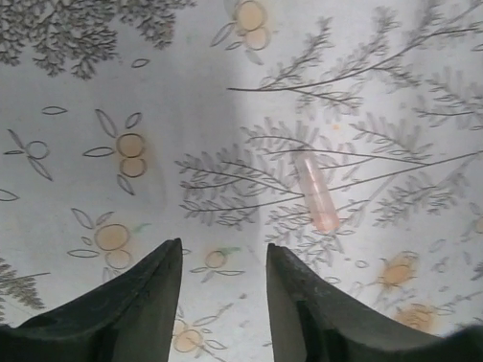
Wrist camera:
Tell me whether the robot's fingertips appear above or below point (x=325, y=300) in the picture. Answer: above
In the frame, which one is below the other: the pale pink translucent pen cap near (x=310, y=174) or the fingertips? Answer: the fingertips
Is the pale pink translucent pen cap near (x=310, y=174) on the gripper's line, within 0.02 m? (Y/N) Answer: N
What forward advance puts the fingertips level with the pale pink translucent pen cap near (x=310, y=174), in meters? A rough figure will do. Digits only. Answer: 0.04
